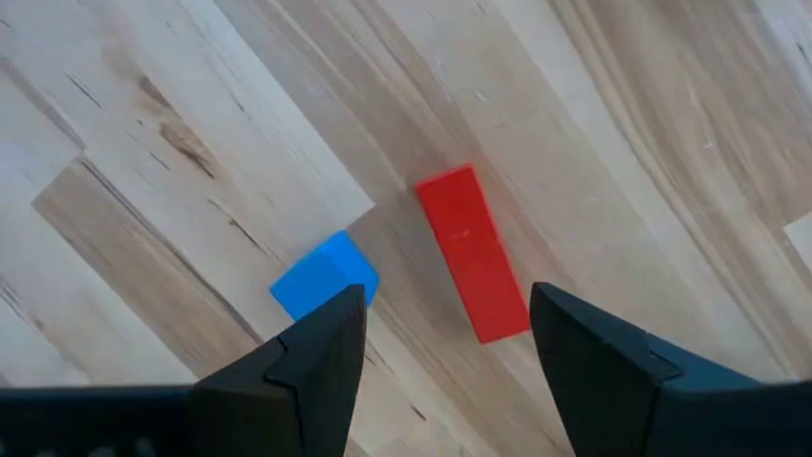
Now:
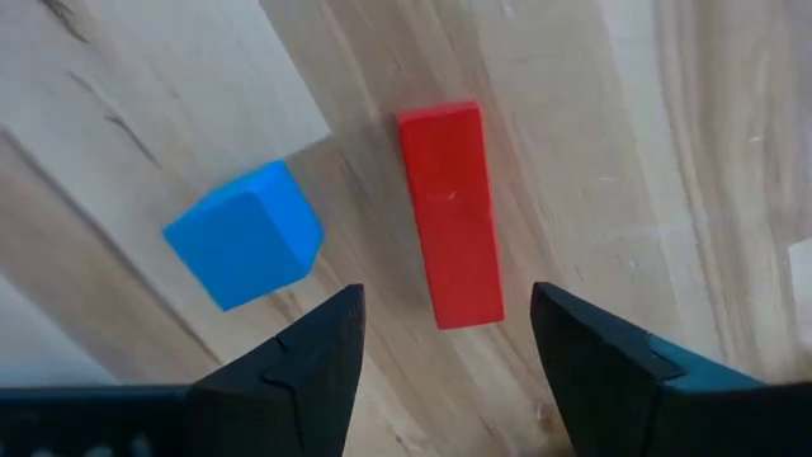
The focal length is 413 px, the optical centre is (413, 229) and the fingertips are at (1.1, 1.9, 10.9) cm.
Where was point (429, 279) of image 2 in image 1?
[465, 303]
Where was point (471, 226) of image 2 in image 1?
[485, 253]
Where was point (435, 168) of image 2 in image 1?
[449, 214]
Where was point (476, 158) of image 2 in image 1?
[477, 202]
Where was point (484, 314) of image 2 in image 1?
[514, 326]
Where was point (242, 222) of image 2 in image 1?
[320, 273]
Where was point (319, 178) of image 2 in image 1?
[370, 237]
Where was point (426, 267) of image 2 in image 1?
[460, 293]
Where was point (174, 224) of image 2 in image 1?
[276, 281]
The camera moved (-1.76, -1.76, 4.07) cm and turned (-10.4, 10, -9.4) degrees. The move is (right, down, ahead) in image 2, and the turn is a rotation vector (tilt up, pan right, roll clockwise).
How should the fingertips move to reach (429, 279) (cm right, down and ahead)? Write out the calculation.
In image 1: (465, 303)
Lens distortion: small
With the camera's turn undone = (465, 303) rotated by (10.4, -10, 9.4) degrees = (386, 229)
Disparity in y = 229 - 279 = -50 px
Pixels from centre = 229 - 229 = 0 px
Depth = (focal length * move down - pixels from centre * move ahead) / disparity = (413 * (-1.76) - 0 * 4.07) / (-50) = (-726.88 - 0) / (-50) = -726.88 / (-50) = 14.5 cm
Right of the camera = (x - centre x) * depth / focal length = (429 - 413) * 14.5 / 413 = 0.6 cm
Down from the camera = (y - centre y) * depth / focal length = (279 - 229) * 14.5 / 413 = 1.8 cm
Offset = (right, down, depth) - fingertips = (0.6, 1.8, 14.5) - (1.1, 1.9, 10.9) = (-0.5, -0.1, 3.6) cm
If I closed now, would that point be between the fingertips? no
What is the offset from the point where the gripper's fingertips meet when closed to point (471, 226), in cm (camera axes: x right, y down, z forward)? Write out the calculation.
In image 1: (485, 253)
Lens distortion: small
With the camera's turn undone = (485, 253) rotated by (10.4, -10, 9.4) degrees = (414, 184)
Disparity in x = 414 - 471 = -57 px
Pixels from centre = 414 - 413 = 1 px
Depth = (focal length * move right - pixels from centre * move ahead) / disparity = (413 * (-1.76) - 1 * 4.07) / (-57) = (-726.88 - 4.07) / (-57) = -730.95 / (-57) = 12.8 cm
Right of the camera = (x - centre x) * depth / focal length = (471 - 413) * 12.8 / 413 = 1.8 cm
Down from the camera = (y - centre y) * depth / focal length = (226 - 229) * 12.8 / 413 = -0.1 cm
Offset = (right, down, depth) - fingertips = (1.8, -0.1, 12.8) - (1.1, 1.9, 10.9) = (0.7, -2.0, 1.9) cm
If I closed now, would that point be between the fingertips? no
